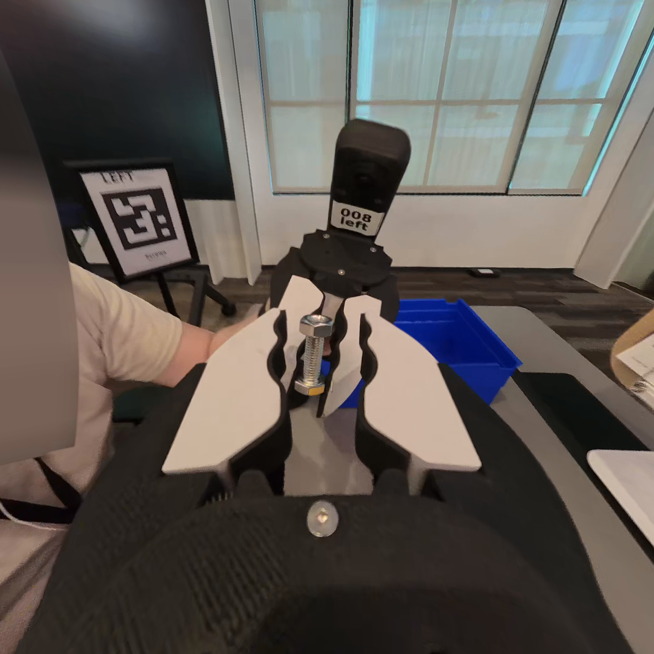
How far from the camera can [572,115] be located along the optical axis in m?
2.295

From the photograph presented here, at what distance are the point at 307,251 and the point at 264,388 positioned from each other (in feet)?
0.486

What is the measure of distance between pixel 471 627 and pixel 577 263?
3.876 metres

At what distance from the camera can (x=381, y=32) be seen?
6.912ft

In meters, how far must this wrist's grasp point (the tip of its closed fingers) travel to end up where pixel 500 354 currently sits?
0.407

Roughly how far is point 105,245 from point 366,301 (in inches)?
33.65

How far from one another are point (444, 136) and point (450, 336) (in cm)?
260.9

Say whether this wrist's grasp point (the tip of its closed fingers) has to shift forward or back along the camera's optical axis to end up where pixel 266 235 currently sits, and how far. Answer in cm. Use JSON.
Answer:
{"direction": "forward", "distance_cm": 270.0}

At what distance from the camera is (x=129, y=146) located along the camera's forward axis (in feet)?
3.940

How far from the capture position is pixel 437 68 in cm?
219.9

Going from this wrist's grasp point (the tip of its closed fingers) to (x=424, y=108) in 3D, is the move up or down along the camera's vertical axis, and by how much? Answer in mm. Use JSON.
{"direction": "up", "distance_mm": 1848}

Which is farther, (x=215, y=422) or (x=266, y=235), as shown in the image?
(x=266, y=235)

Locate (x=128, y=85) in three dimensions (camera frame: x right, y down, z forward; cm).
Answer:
(-78.8, -96.0, 109.1)

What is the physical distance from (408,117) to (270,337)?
9.800 ft

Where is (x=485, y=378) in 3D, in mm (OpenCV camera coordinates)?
(239, 78, 415)

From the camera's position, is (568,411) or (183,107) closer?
(568,411)

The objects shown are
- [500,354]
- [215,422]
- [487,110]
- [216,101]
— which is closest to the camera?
[215,422]

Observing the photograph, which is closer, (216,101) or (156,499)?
(156,499)

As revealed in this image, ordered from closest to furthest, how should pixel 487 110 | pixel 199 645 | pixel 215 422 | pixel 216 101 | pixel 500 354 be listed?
1. pixel 199 645
2. pixel 215 422
3. pixel 500 354
4. pixel 216 101
5. pixel 487 110

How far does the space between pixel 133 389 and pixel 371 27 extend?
294.3 cm

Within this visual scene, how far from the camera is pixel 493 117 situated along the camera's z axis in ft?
7.660

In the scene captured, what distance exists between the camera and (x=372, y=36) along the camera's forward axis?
212.2 centimetres

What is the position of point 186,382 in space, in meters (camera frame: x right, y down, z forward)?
(-0.044, 0.017, 0.086)

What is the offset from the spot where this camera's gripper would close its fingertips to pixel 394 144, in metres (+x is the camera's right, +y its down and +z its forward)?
(0.041, -0.099, 0.012)

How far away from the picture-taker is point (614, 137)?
230.6 cm

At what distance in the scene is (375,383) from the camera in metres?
0.085

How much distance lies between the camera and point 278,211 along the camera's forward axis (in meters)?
2.719
